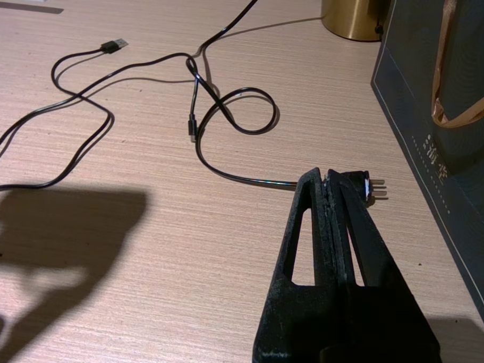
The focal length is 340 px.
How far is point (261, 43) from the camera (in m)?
0.445
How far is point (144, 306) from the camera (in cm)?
25.4
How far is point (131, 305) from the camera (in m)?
0.254
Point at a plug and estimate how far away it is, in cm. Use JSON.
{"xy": [113, 45], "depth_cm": 43.1}
